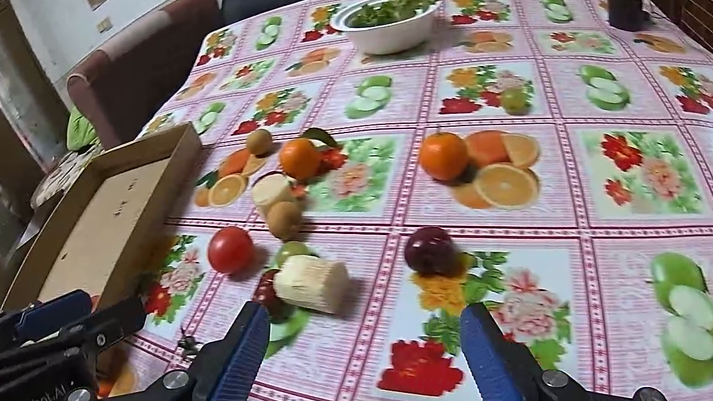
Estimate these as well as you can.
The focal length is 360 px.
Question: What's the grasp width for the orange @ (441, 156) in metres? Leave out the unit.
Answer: 0.034

